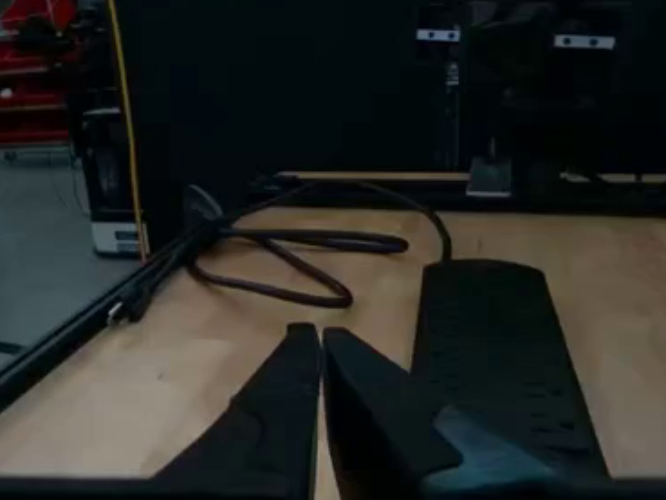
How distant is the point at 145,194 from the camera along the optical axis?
1528 millimetres

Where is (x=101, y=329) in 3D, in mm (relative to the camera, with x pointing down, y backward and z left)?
(72, -505, 208)

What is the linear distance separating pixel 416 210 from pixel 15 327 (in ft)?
6.539

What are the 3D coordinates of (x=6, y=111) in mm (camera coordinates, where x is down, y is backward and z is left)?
(-991, -3891, 2314)

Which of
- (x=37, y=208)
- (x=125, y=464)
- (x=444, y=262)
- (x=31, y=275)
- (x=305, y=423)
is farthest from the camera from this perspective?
(x=37, y=208)

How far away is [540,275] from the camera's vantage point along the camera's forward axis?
1.638ft

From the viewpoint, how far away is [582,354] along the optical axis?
45.1cm

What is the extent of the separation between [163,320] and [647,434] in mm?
373

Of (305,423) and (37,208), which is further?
(37,208)

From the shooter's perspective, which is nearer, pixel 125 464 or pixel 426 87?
pixel 125 464

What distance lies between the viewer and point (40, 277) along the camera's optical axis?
2610 mm

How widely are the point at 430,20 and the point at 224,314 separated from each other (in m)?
0.342

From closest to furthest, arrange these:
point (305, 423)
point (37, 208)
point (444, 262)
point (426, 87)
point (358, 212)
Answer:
point (305, 423), point (444, 262), point (358, 212), point (426, 87), point (37, 208)

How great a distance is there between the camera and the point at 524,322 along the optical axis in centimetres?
43.0

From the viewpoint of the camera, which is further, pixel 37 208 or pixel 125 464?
pixel 37 208

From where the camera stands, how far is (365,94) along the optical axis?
1.205 m

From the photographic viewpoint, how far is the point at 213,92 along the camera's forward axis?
1.340 meters

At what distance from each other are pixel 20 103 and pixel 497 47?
13.405 ft

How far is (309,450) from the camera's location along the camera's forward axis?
64 millimetres

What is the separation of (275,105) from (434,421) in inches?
50.11

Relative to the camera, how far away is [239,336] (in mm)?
491

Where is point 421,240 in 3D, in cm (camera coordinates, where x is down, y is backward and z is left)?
(-1.0, -66.2, -9.5)

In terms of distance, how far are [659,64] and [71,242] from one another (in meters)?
2.795
